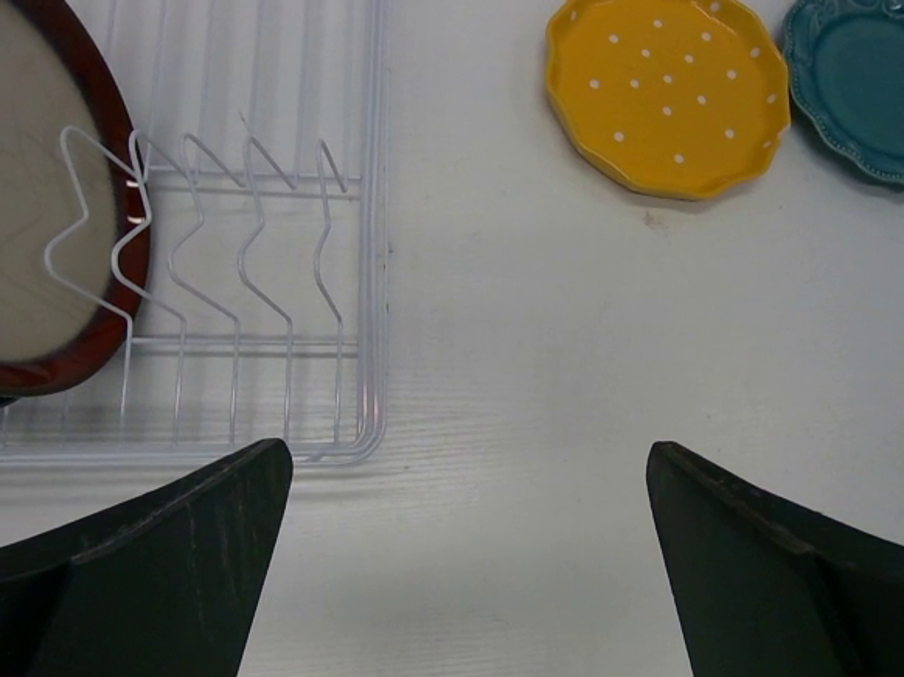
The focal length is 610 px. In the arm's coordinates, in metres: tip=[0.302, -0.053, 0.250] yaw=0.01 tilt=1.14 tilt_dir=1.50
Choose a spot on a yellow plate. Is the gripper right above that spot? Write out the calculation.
Yellow plate: pixel (667, 93)
Going straight down, the gripper lands at: (413, 504)
Offset right in the image: about 0.177 m
Offset up in the image: about 0.303 m
Image right, in the arm's axes = (cos(yaw), sin(yaw)) = (cos(0.01), sin(0.01)) = (1.000, 0.010)
Image up, in the arm's axes = (-sin(yaw), cos(yaw)) = (-0.010, 1.000)
Move = offset right * image right + offset up * image up = 0.177 * (1.000, 0.010) + 0.303 * (-0.010, 1.000) = (0.174, 0.305) m
New position = tip + move = (0.302, -0.053) + (0.174, 0.305) = (0.476, 0.252) m
Length of the move = sqrt(0.174^2 + 0.305^2) = 0.351 m
Lined up (within 0.02 m)? 0.351 >= 0.02, so no
